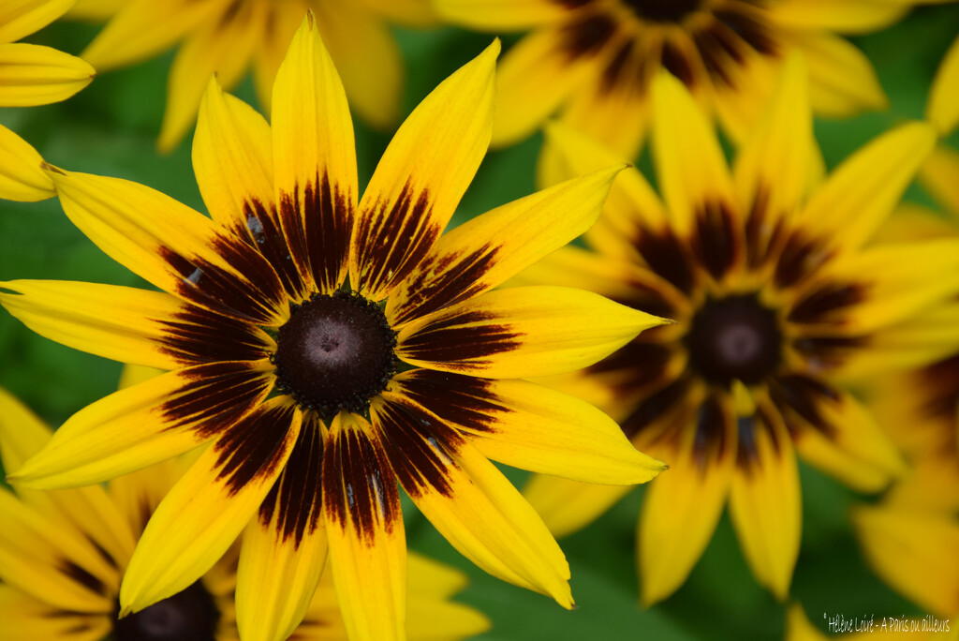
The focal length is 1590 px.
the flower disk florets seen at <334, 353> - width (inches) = 0.7
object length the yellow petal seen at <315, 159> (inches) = 1.5
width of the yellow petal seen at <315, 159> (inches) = 0.4
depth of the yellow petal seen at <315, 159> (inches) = 8.9
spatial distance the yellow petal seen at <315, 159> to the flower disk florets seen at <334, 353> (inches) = 1.1
